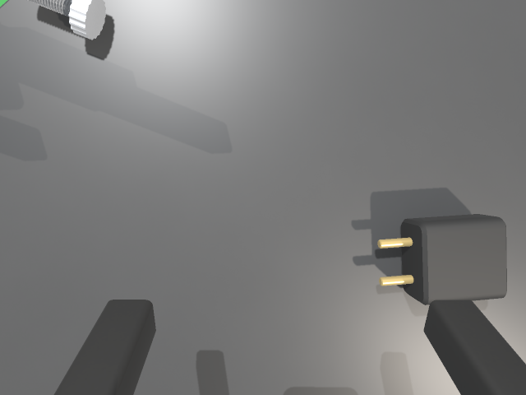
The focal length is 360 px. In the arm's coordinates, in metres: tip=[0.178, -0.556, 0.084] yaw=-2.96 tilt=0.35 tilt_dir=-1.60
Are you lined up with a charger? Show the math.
Charger: pixel (451, 257)
Spot straight below the gripper: (263, 253)
Offset right in the picture ≈ 0.087 m
Offset up in the picture ≈ 0.002 m
Picture right, in the arm's axes = (cos(yaw), sin(yaw)) = (cos(-2.96), sin(-2.96)) = (-0.984, -0.181)
Picture up, in the arm's axes = (-sin(yaw), cos(yaw)) = (0.181, -0.984)
Move = offset right × picture right + offset up × picture up = 0.087 × (-0.984, -0.181) + 0.002 × (0.181, -0.984) = (-0.085, -0.018) m
Goal = tip + move = (0.178, -0.556) + (-0.085, -0.018) = (0.093, -0.574) m
Distance to move = √((-0.085)² + (-0.018)²) = 0.087 m
Lined up (within 0.02 m)? 0.087 ≥ 0.02, so no
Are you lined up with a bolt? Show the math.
Bolt: pixel (80, 14)
Spot straight below the gripper: (263, 253)
Offset right in the picture ≈ -0.082 m
Offset up in the picture ≈ 0.109 m
Picture right, in the arm's axes = (cos(yaw), sin(yaw)) = (cos(-2.96), sin(-2.96)) = (-0.984, -0.181)
Picture up, in the arm's axes = (-sin(yaw), cos(yaw)) = (0.181, -0.984)
Move = offset right × picture right + offset up × picture up = -0.082 × (-0.984, -0.181) + 0.109 × (0.181, -0.984) = (0.100, -0.092) m
Goal = tip + move = (0.178, -0.556) + (0.100, -0.092) = (0.278, -0.648) m
Distance to move = √(0.100² + (-0.092)²) = 0.136 m
Lined up (within 0.02 m)? 0.136 ≥ 0.02, so no
